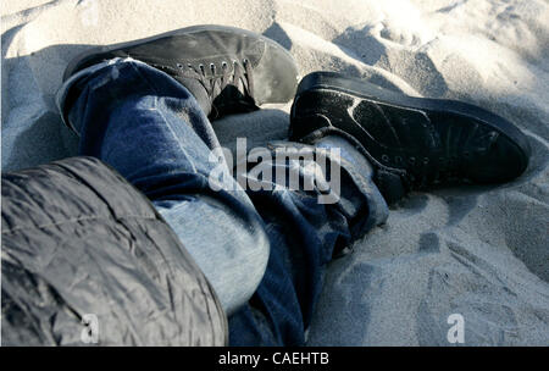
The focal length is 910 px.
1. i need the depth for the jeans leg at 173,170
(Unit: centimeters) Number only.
90.5
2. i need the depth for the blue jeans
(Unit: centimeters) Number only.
88.2
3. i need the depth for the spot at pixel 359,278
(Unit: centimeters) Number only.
101.1
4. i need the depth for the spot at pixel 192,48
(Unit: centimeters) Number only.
125.1
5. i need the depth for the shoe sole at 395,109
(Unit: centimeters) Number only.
119.6
